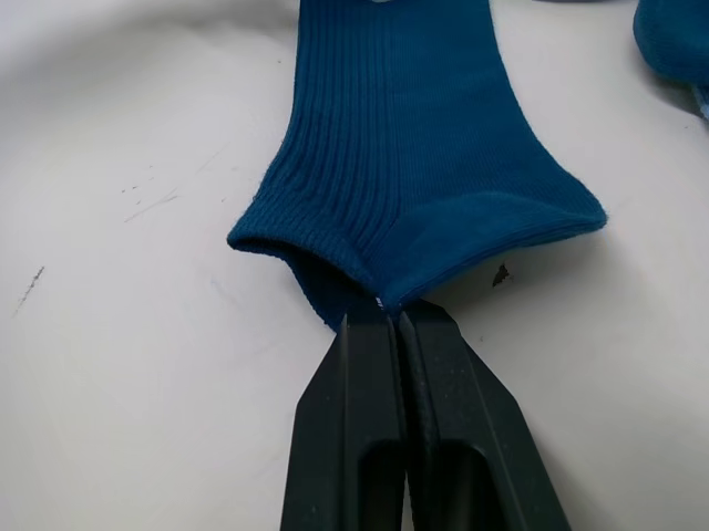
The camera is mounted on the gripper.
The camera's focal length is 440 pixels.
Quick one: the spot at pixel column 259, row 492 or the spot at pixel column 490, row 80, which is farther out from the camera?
the spot at pixel column 490, row 80
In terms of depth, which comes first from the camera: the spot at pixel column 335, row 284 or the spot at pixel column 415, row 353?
the spot at pixel column 415, row 353
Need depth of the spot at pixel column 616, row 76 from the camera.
approximately 13.9 centimeters
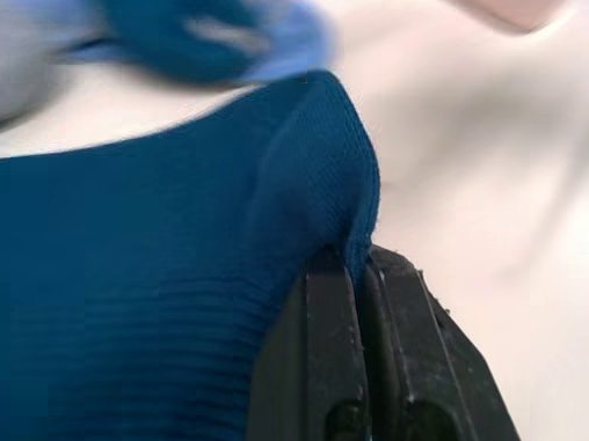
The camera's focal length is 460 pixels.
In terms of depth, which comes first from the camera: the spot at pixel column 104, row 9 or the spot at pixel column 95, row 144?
the spot at pixel column 95, row 144
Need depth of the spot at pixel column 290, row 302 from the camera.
approximately 7.2 centimeters
